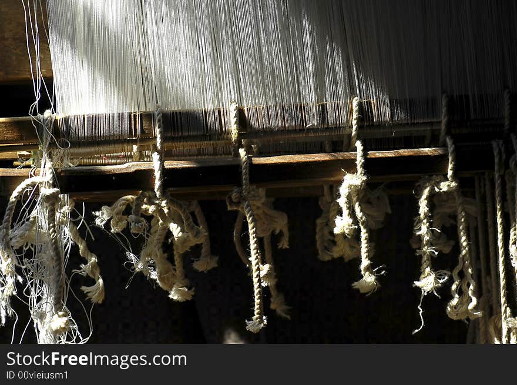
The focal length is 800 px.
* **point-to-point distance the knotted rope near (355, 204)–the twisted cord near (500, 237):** 8 inches
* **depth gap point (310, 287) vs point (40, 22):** 10 inches
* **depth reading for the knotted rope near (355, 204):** 43 inches
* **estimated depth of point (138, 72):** 43 inches
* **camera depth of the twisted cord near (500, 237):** 43 inches
